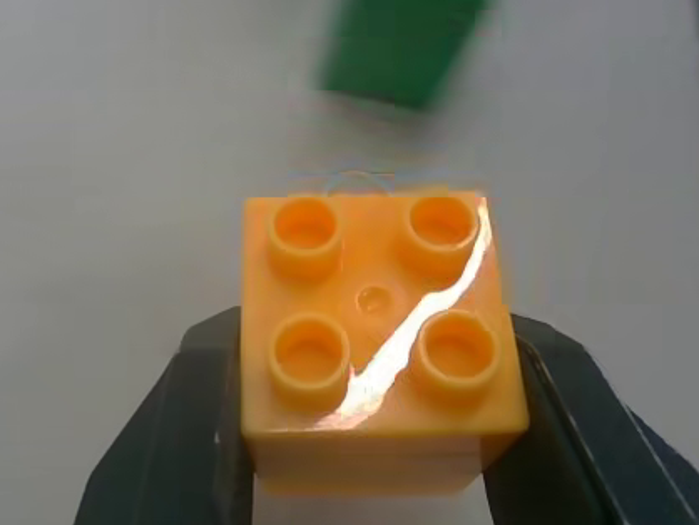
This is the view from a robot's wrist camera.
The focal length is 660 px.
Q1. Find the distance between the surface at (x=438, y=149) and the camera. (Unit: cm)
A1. 16.1 cm or so.

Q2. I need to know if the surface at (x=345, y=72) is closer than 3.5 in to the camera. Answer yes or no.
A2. No

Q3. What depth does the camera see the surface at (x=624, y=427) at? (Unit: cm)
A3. Somewhere near 6.9 cm.

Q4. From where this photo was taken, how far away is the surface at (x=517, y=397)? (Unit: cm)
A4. Its depth is about 7.6 cm.

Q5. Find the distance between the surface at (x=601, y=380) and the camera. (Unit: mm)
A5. About 75 mm from the camera.

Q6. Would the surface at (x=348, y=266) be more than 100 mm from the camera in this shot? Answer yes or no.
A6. No

